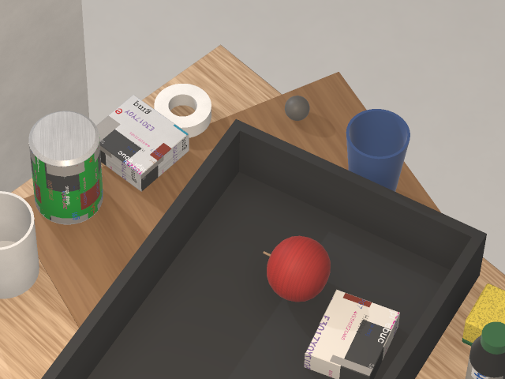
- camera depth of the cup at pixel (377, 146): 2.34 metres
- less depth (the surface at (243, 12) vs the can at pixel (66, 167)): the can at pixel (66, 167)
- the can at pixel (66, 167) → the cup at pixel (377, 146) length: 0.34 metres
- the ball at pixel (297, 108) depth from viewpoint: 2.41 metres
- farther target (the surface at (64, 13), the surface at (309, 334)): the surface at (64, 13)
